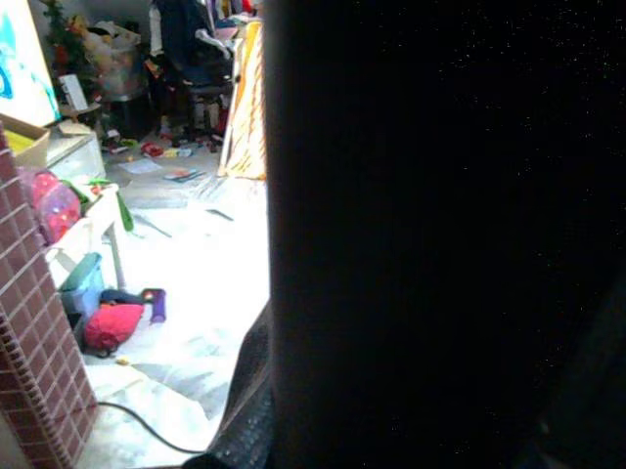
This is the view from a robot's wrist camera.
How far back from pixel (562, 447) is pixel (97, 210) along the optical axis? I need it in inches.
40.3
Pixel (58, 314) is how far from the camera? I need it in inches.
32.2
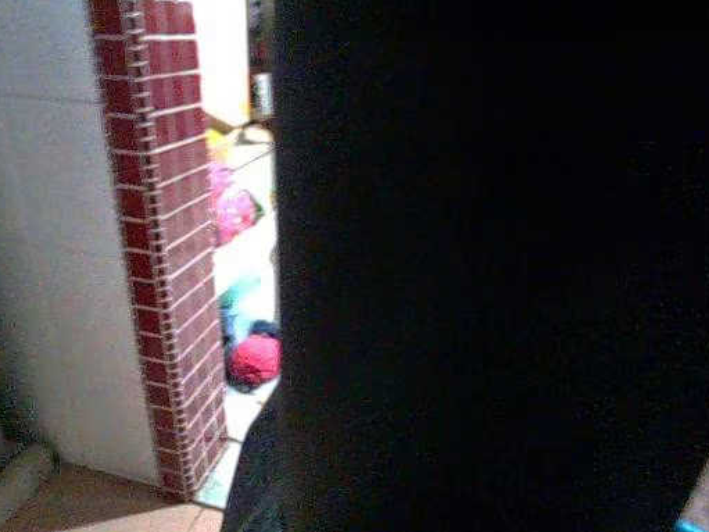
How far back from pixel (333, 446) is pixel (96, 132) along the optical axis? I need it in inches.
28.6
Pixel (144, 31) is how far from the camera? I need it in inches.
28.2
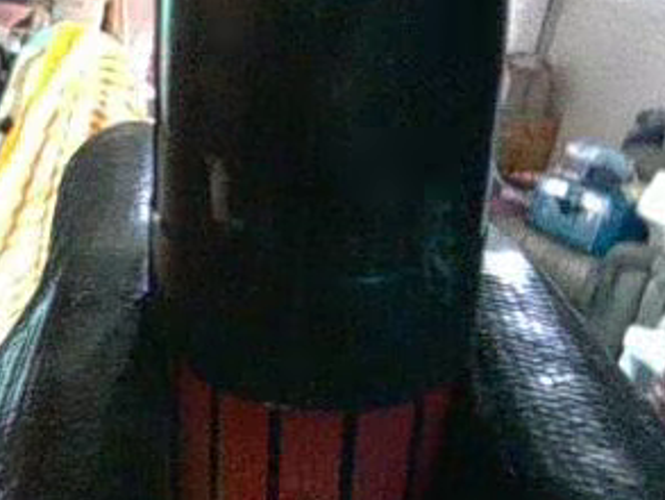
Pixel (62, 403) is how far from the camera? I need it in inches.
2.3
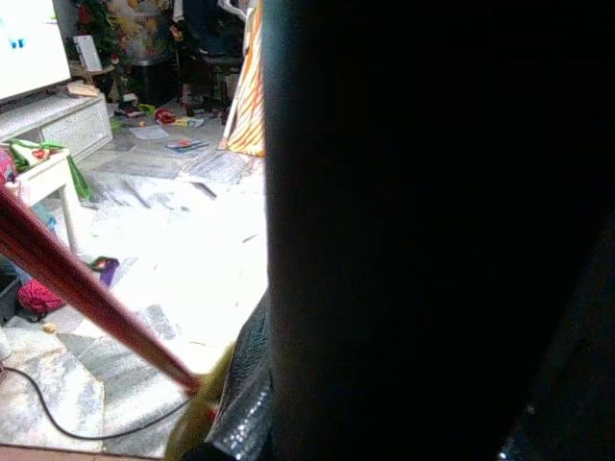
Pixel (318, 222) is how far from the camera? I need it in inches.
2.5
